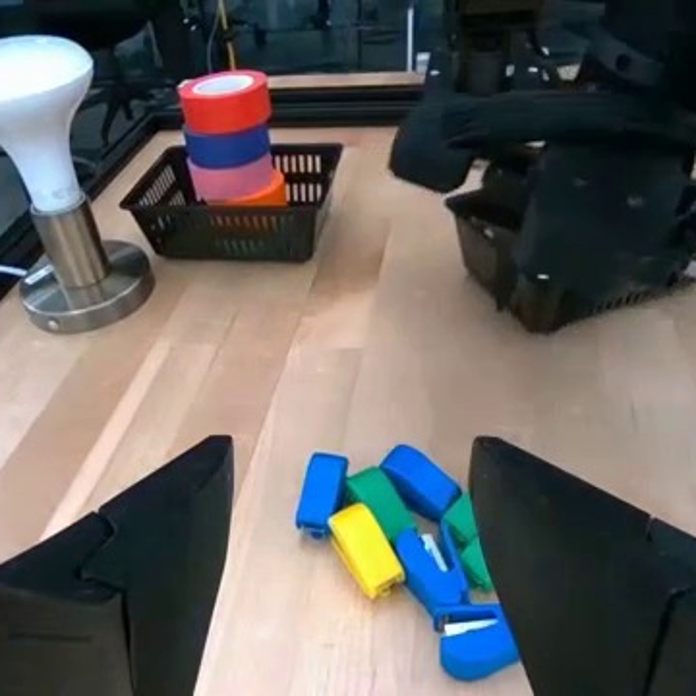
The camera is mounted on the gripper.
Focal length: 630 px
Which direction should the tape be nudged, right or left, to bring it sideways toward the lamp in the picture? Left.
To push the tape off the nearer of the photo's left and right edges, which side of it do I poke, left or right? Right.
